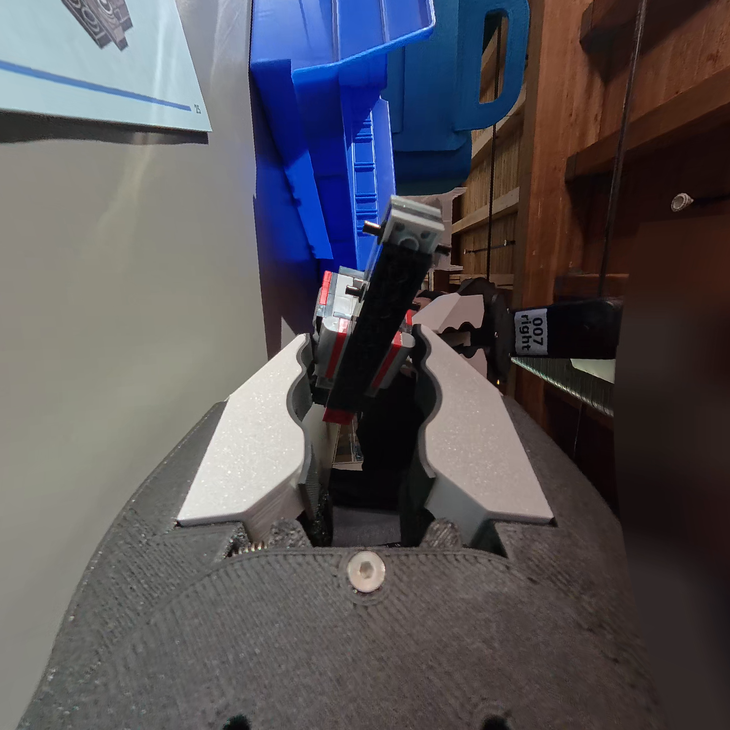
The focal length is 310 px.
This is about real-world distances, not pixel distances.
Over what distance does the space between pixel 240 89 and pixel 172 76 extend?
8.0 cm

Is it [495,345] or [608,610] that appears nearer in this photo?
[608,610]

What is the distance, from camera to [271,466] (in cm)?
7.2

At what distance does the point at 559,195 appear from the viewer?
344.1cm

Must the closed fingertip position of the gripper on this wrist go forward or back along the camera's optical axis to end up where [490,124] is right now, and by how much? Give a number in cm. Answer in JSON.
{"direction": "forward", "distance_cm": 35.1}

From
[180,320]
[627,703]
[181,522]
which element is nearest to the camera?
[627,703]

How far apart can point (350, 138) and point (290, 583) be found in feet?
1.559

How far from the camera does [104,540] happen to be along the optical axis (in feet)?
0.210

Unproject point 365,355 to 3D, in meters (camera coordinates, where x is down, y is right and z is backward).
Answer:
(-0.004, 0.000, -0.128)

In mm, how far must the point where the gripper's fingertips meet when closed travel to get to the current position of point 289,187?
180

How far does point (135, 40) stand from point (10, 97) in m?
0.052

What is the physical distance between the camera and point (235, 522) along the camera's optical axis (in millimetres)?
62

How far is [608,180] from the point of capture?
3.164 meters

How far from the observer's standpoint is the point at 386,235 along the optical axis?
0.294 feet

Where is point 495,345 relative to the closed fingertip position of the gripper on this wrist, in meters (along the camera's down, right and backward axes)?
(0.000, 0.106, -0.096)

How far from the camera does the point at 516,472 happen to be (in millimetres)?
71

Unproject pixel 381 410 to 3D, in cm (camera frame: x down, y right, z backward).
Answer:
(3.5, 1.3, -23.7)

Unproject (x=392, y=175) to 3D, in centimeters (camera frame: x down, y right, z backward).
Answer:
(-23.9, 3.4, -38.7)

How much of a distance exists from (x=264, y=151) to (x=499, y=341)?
22.0 cm

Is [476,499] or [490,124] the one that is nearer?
[476,499]

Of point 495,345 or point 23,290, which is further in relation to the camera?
point 495,345

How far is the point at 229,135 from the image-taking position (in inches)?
5.62

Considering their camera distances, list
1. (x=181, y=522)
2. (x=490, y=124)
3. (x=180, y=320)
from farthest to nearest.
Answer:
(x=490, y=124), (x=180, y=320), (x=181, y=522)

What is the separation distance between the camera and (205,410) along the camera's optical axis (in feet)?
0.353

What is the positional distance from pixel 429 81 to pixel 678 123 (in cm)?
297.0

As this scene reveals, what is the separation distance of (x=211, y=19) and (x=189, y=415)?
167 millimetres

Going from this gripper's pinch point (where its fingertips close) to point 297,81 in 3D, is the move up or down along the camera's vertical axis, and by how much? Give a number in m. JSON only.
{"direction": "up", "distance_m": 0.136}
